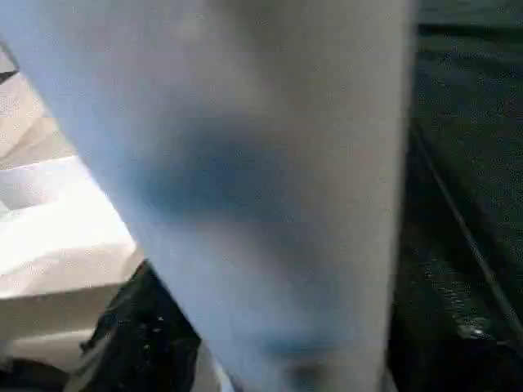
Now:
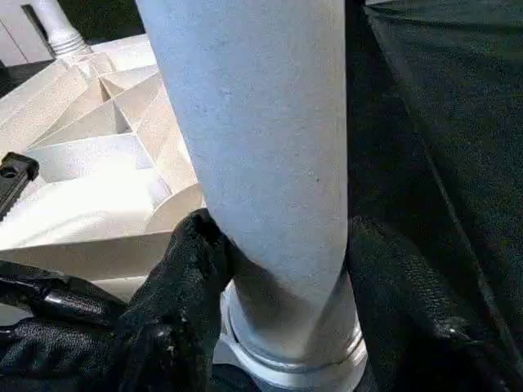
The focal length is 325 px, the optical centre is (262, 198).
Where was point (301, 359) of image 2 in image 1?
out of view
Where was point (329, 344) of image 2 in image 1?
out of view
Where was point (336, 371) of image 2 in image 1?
out of view
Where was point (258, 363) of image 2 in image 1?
out of view
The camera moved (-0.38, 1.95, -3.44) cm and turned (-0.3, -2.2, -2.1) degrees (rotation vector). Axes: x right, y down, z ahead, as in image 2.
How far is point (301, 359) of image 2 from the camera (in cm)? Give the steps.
Same point in image 1: out of view, so can't triangulate
Depth by eye ~ 11.3 cm
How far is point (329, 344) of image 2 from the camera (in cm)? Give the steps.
Same point in image 1: out of view, so can't triangulate
Depth by eye ~ 11.1 cm
